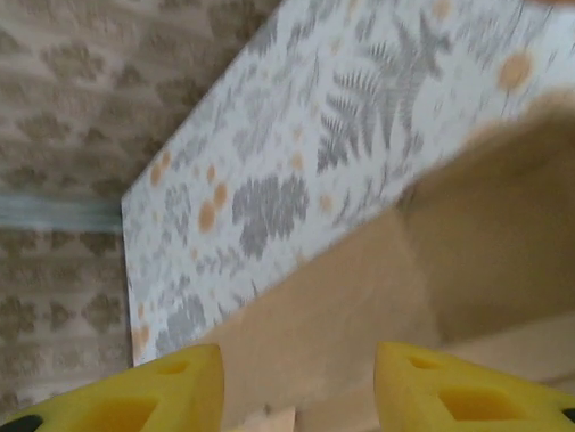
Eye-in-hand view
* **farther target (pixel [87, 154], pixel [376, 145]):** pixel [87, 154]
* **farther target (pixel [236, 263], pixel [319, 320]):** pixel [236, 263]
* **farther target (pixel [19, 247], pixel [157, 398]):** pixel [19, 247]
